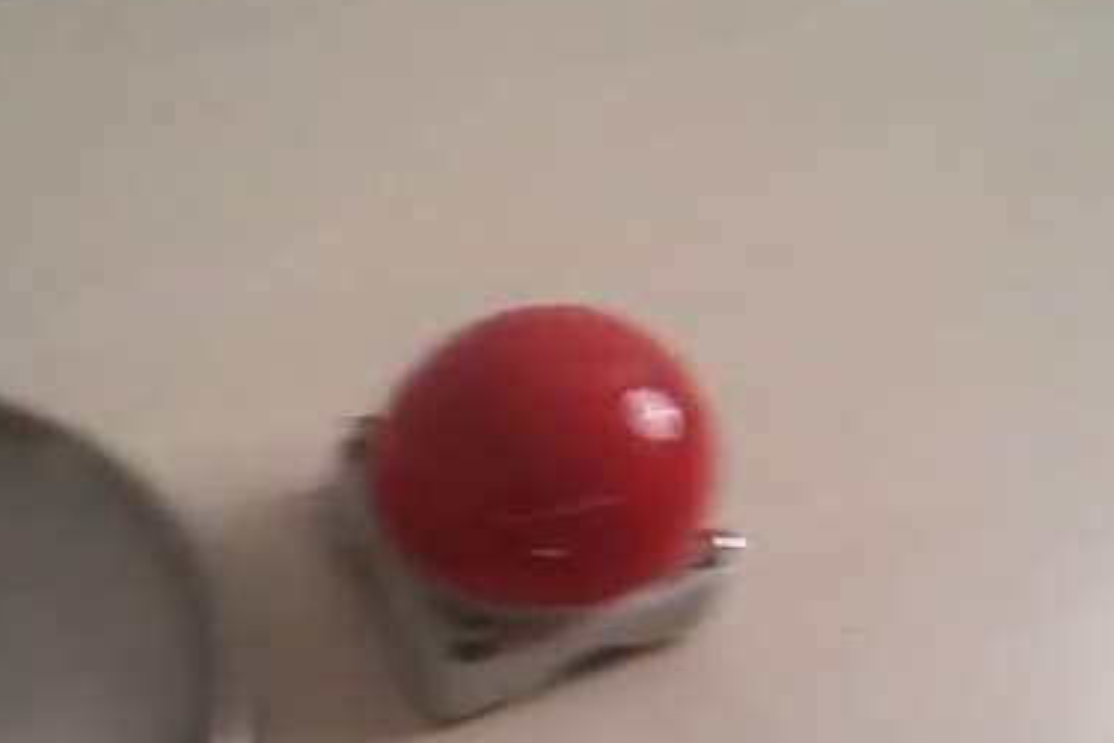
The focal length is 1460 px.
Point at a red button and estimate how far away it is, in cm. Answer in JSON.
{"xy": [545, 450], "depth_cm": 33.5}
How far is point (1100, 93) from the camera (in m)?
0.61
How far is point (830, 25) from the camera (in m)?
0.61
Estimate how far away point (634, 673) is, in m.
0.38
